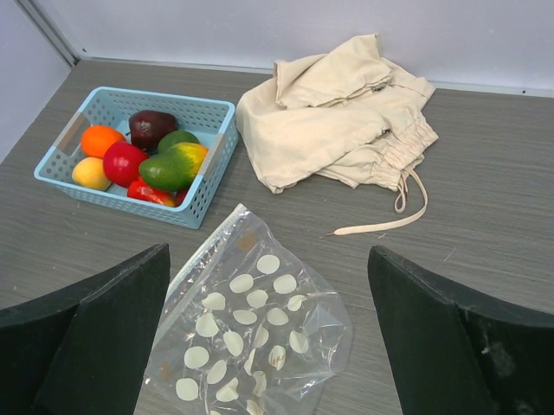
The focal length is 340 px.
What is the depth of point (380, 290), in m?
0.13
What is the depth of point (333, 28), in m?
0.60
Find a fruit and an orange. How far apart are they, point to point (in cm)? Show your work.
Fruit: at (170, 170), depth ≈ 49.0 cm
Orange: at (99, 137), depth ≈ 59.1 cm
Difference across the image ≈ 17.1 cm
Depth difference = 59.1 - 49.0 = 10.1 cm
Distance = sqrt(difference across the image^2 + depth difference^2) = sqrt(17.1^2 + 10.1^2) = 19.9 cm
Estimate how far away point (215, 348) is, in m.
0.40
